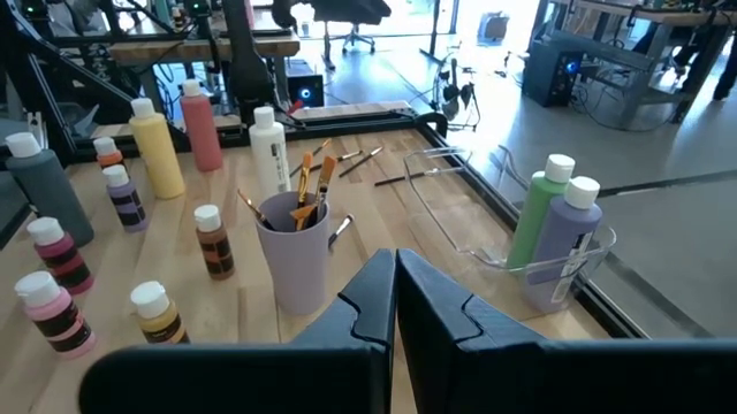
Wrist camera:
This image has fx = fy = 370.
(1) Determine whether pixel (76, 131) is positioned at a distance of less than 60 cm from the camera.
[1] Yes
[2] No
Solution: [2] No
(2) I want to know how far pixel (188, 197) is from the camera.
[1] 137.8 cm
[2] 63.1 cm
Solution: [2] 63.1 cm
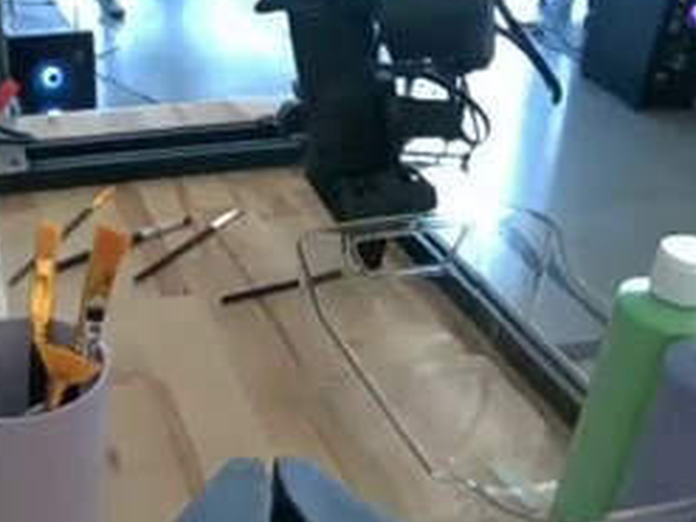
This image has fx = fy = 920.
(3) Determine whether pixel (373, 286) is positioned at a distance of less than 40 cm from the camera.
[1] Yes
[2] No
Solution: [2] No
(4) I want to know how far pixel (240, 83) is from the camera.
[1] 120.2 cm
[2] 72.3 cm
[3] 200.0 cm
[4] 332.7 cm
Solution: [4] 332.7 cm
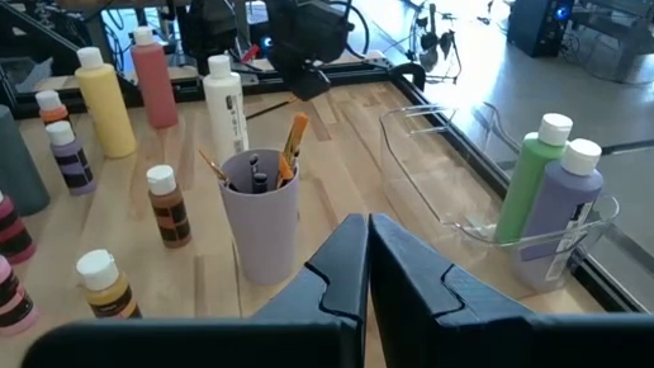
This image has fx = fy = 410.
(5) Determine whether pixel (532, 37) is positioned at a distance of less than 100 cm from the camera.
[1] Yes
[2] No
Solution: [2] No
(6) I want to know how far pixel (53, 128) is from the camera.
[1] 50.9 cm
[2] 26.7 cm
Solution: [1] 50.9 cm
